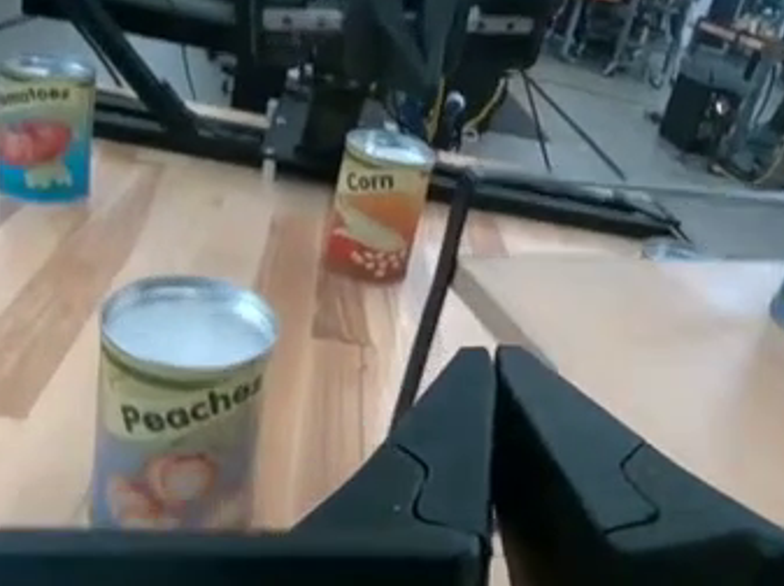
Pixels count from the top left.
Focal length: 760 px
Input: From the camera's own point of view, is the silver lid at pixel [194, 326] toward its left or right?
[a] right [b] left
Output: b
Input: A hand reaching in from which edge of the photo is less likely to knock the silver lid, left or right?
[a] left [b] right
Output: b
